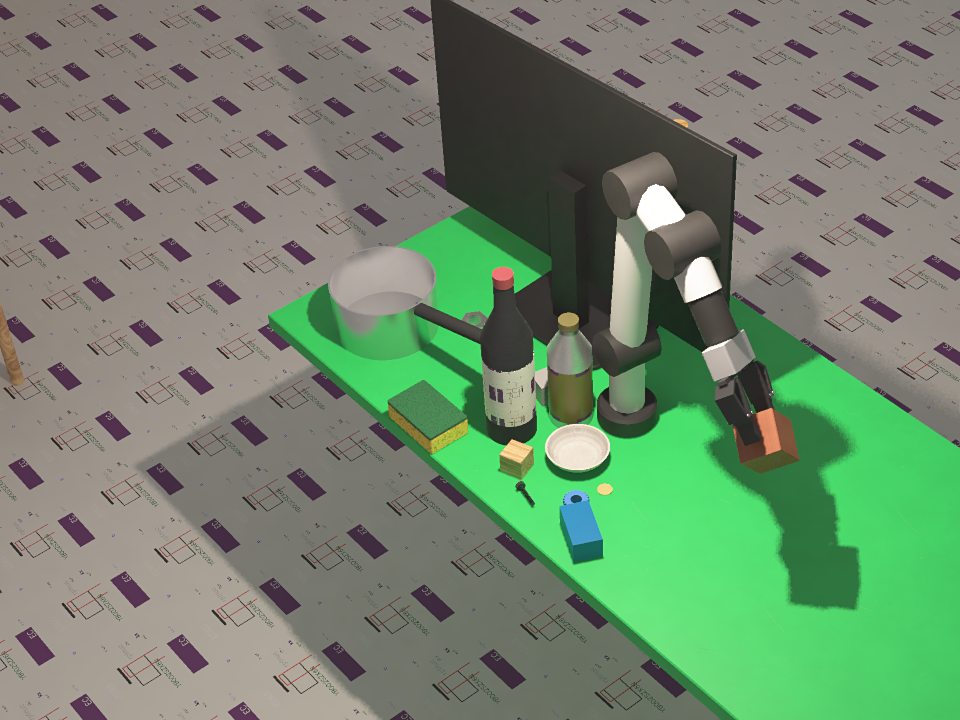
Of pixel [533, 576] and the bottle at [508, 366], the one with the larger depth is pixel [533, 576].
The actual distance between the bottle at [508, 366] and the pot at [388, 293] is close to 0.44 metres.
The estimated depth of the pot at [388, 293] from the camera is 2.97 metres.
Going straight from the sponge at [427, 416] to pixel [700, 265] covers 0.56 metres.
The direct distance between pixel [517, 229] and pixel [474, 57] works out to 0.30 metres.
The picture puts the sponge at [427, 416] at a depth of 2.71 metres.
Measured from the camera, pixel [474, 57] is 2.76 metres away.
